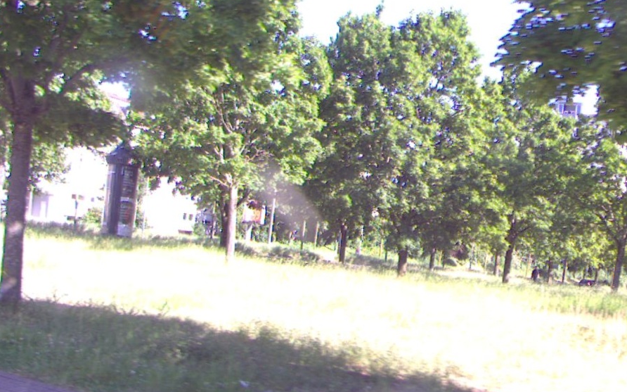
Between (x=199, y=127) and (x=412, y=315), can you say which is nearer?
(x=412, y=315)

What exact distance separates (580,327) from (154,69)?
361 inches

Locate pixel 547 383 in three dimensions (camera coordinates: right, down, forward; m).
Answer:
(2.63, 2.01, 7.35)

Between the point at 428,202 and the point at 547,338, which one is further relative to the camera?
the point at 428,202

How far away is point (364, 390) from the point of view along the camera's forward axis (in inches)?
266

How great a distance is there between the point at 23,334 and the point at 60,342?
2.53ft

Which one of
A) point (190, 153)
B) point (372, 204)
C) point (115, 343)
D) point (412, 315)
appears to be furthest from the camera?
point (372, 204)

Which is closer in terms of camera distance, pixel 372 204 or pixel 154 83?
pixel 154 83

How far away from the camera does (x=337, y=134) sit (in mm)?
32654

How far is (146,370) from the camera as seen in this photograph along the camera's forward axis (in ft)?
21.4

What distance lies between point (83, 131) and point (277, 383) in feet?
14.6

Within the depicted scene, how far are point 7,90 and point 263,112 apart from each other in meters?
16.1

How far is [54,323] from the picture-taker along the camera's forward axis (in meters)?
8.46

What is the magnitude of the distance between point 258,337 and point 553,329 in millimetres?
6085

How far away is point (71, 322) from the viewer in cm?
886

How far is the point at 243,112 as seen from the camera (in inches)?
1010

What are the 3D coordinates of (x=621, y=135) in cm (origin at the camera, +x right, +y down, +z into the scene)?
(242, -48, 524)

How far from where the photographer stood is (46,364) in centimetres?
648

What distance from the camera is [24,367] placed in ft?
21.5

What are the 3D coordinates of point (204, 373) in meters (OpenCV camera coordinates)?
(-0.99, 1.58, 6.55)

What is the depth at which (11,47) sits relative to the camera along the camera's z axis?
8568 mm

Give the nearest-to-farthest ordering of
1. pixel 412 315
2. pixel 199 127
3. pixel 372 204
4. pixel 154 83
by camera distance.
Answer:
pixel 154 83, pixel 412 315, pixel 199 127, pixel 372 204

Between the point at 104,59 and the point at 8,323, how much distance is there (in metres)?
3.40
